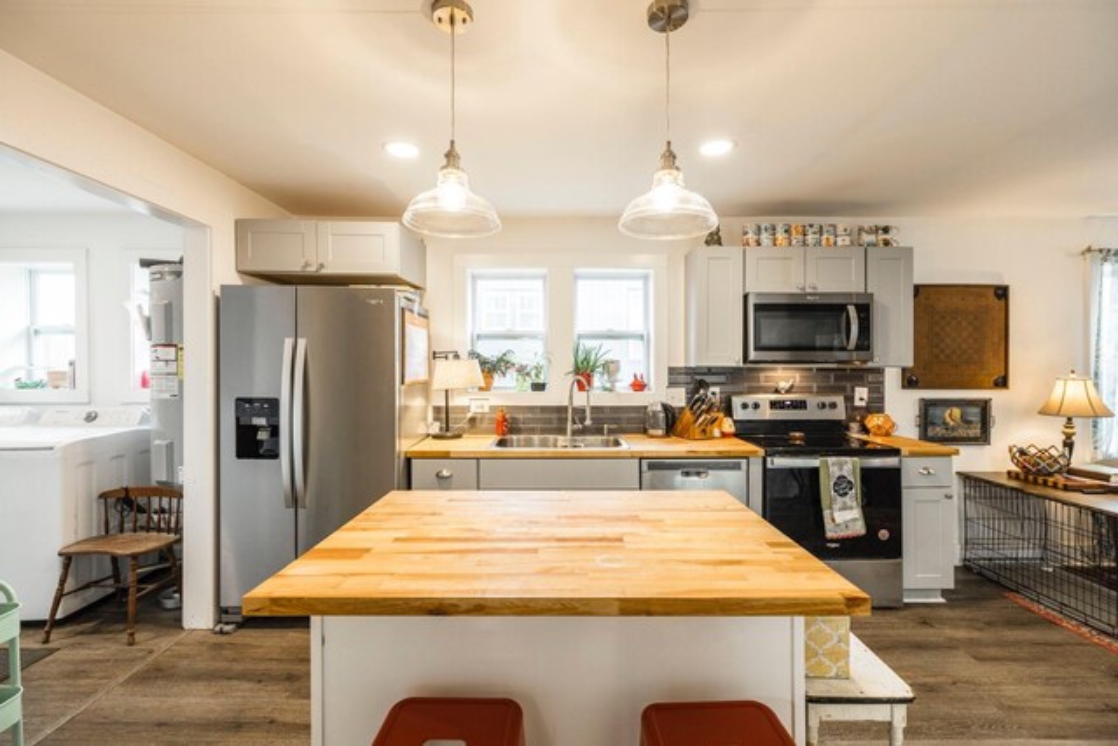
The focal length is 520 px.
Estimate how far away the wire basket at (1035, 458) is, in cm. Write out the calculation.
Edge pixels: (1009, 459), (1069, 459)
Real size ≈ 37.5 cm
Size in pixels = 1069 − 1009 = 60 px
Depth = focal length × real size / size in pixels = 520 × 37.5 / 60 = 325.0 cm
